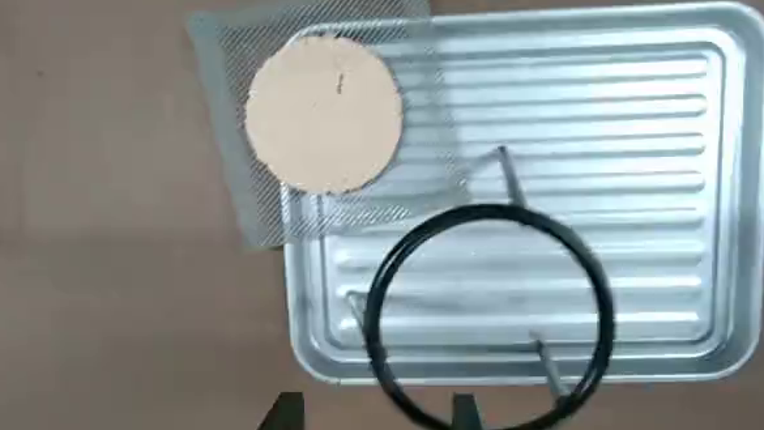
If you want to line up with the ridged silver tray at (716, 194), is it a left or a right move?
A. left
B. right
B. right
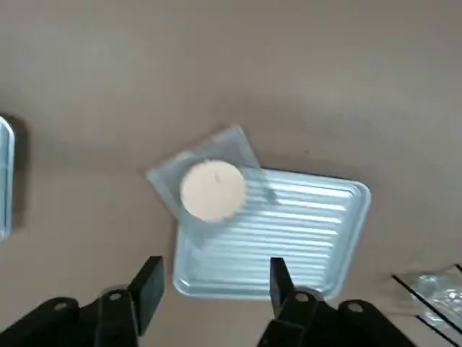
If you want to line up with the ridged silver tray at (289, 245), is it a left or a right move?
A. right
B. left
A. right
